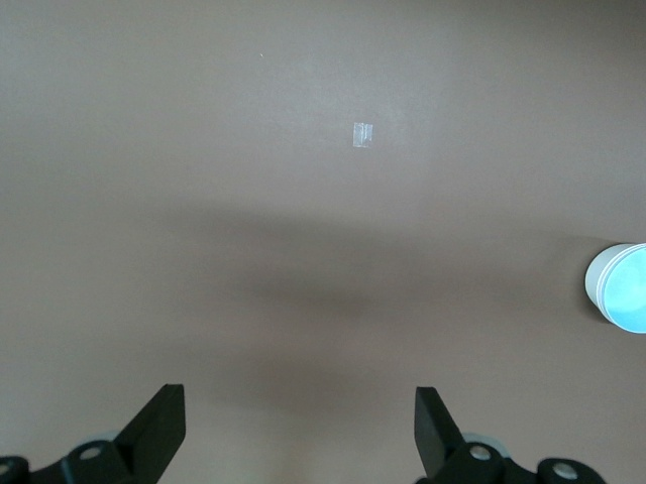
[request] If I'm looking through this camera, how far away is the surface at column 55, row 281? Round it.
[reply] about 22 inches
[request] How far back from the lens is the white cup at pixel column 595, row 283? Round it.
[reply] about 20 inches
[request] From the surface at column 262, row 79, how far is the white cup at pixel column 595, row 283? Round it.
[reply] about 20 inches
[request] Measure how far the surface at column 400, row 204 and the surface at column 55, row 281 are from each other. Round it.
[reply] about 20 inches
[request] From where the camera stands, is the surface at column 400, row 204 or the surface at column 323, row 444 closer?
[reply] the surface at column 400, row 204
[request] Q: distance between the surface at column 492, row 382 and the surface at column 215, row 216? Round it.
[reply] about 19 inches
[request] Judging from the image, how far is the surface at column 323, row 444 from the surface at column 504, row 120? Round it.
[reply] about 22 inches
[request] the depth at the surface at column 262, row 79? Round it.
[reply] about 20 inches
